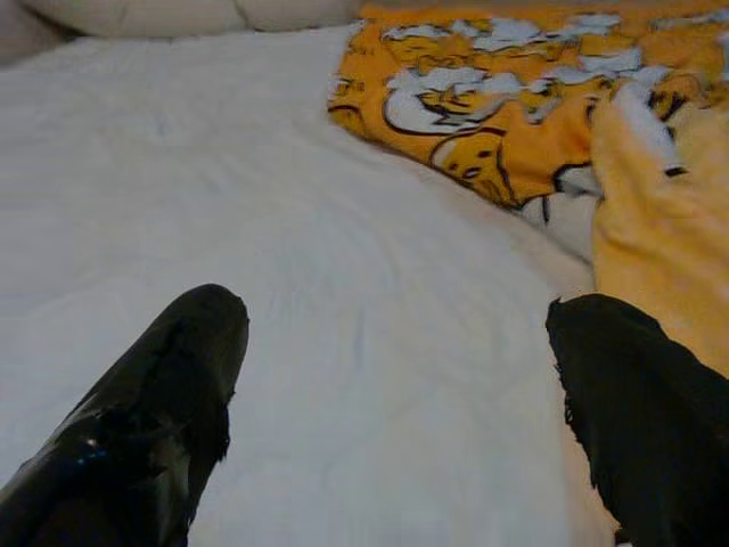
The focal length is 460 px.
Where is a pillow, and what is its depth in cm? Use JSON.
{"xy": [99, 17], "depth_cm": 100.7}
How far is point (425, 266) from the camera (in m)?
0.377
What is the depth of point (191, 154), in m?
0.561
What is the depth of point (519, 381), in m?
0.289
